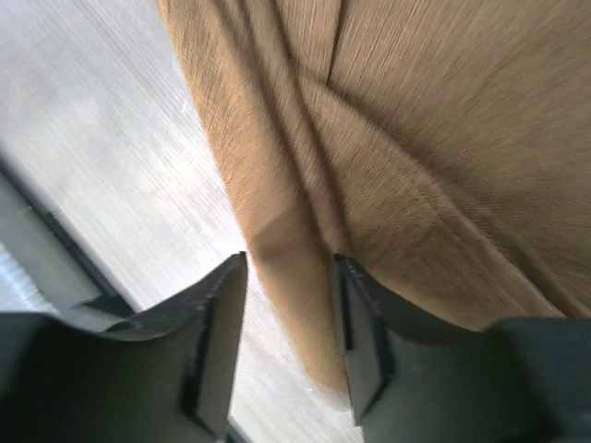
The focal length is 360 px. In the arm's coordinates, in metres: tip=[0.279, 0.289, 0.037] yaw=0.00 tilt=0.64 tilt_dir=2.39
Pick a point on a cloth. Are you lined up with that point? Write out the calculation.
Cloth: pixel (404, 136)
Spot straight below the gripper: (303, 251)
Offset right in the picture ~ 0.035 m
Offset up in the picture ~ 0.054 m
Picture right, in the arm's axes = (cos(yaw), sin(yaw)) = (cos(0.00), sin(0.00)) = (1.000, 0.000)
Picture up, in the arm's axes = (-sin(yaw), cos(yaw)) = (0.000, 1.000)
Move = offset right * picture right + offset up * picture up = 0.035 * (1.000, 0.000) + 0.054 * (0.000, 1.000) = (0.035, 0.054) m
New position = tip + move = (0.279, 0.289) + (0.035, 0.054) = (0.314, 0.343) m
Distance to move = sqrt(0.035**2 + 0.054**2) = 0.064 m
Lined up (within 0.02 m)? 0.064 >= 0.02, so no
